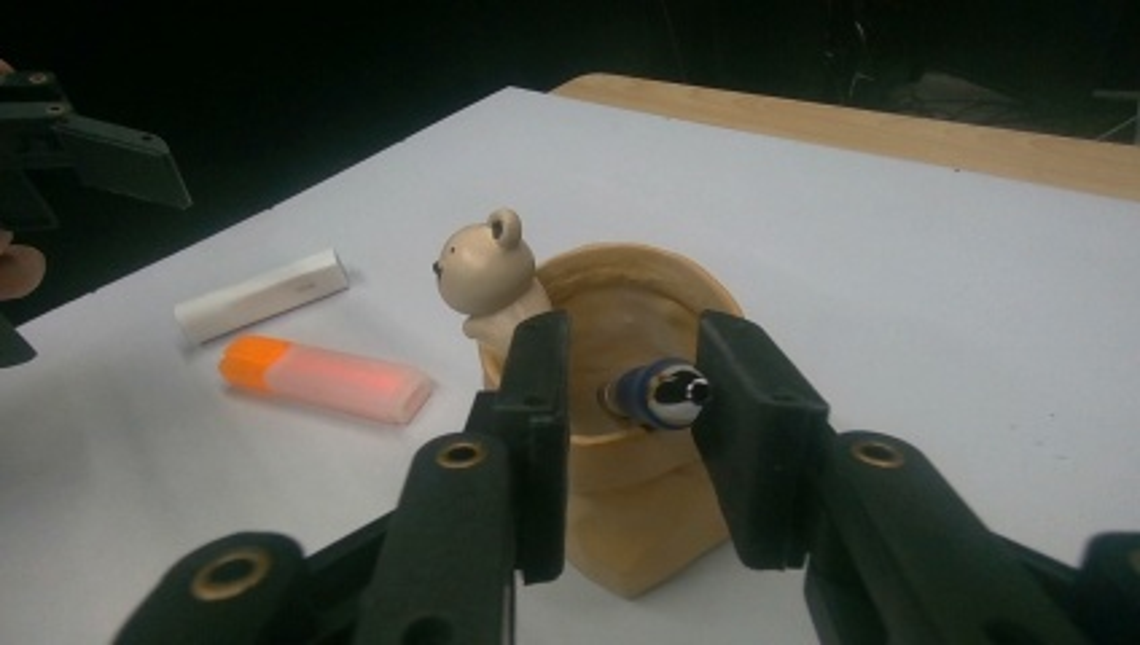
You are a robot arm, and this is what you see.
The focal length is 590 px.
For a two-finger grasp, how wide is the highlighter seen at (x=361, y=385) (millimetres)? Leave out the unit.
Answer:
27
